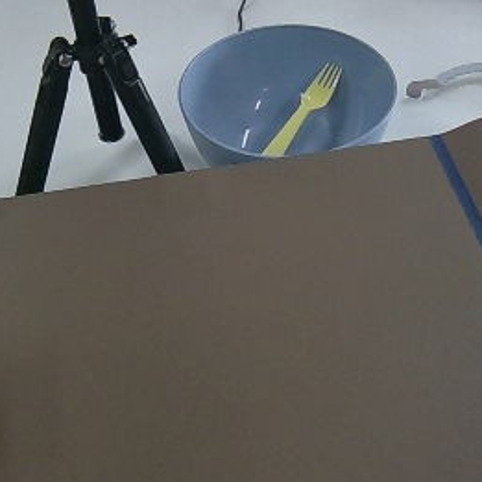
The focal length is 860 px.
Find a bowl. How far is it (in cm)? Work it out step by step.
Pixel: (244, 82)
Edge pixels: (180, 104), (394, 76)
Size in the image = √((394 − 180)² + (104 − 76)²) = 216 px
Actual size ≈ 19.6 cm
Depth = focal length × actual size ÷ size in the image = 860 × 19.6 ÷ 216 = 78.0 cm
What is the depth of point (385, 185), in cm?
67.0
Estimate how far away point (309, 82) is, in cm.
83.6
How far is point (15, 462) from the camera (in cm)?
53.1
